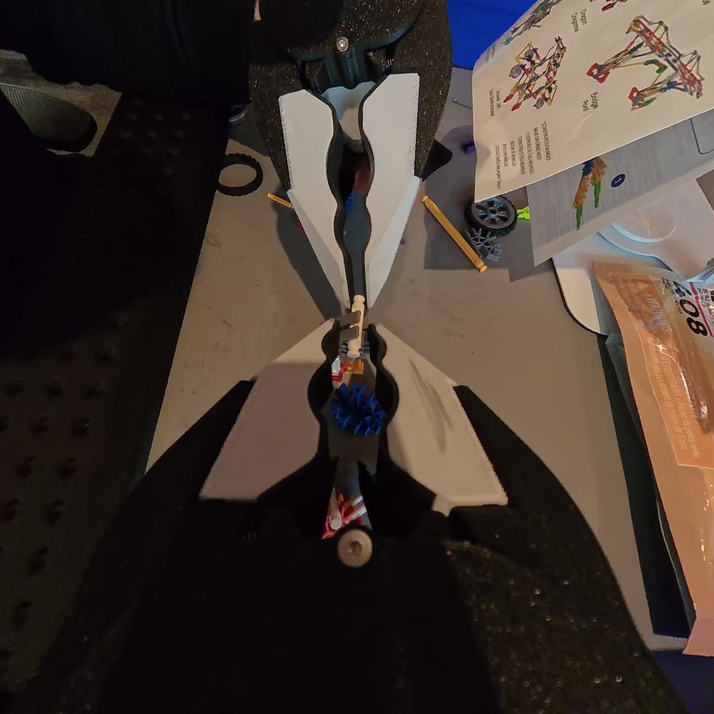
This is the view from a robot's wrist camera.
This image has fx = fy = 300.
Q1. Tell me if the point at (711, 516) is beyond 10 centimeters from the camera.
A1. Yep

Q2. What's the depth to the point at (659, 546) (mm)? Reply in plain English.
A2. Measured from the camera, the point at (659, 546) is 183 millimeters away.

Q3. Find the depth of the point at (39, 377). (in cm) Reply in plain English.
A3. The point at (39, 377) sits 18 centimeters from the camera.

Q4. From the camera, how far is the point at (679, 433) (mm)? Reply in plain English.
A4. The camera sees the point at (679, 433) at a depth of 185 millimeters.

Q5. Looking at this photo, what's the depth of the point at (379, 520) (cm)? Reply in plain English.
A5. Measured from the camera, the point at (379, 520) is 18 centimeters away.

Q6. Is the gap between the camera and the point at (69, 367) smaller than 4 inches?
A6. Nope

